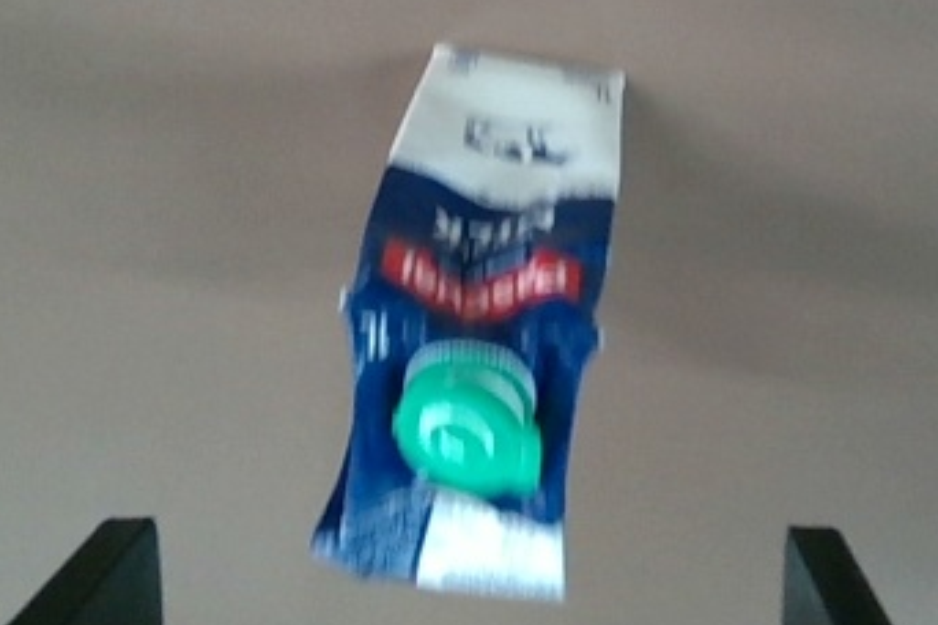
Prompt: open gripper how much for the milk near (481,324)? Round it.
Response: 6 cm

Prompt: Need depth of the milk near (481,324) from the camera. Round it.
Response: 25 cm

